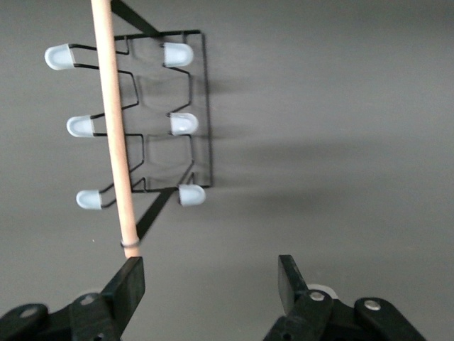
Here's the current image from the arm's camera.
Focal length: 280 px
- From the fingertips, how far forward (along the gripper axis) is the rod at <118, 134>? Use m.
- The rod at <118, 134> is 0.079 metres ahead.
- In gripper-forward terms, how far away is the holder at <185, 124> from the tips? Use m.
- 0.109 metres along the approach axis.
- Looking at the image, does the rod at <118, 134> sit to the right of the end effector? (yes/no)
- No
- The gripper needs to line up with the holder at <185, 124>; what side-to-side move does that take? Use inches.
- 1.2 inches left to line up with the holder at <185, 124>.
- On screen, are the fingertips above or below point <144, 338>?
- The fingertips appear above point <144, 338> in the image.
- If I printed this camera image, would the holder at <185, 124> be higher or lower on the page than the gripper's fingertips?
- In the camera image, the holder at <185, 124> appears higher than the gripper's fingertips.
